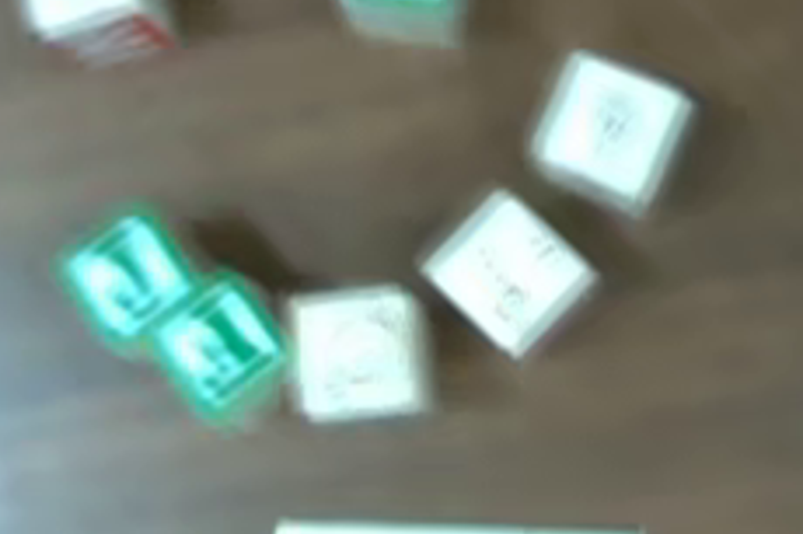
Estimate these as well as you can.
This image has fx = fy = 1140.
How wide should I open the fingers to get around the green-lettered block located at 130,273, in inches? 1.2 in
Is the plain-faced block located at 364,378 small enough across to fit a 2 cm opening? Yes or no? no
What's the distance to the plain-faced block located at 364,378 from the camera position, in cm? 28.6 cm
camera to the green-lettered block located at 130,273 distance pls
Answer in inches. 11.7 in
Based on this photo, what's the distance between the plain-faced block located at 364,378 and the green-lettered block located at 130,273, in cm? 6.8 cm
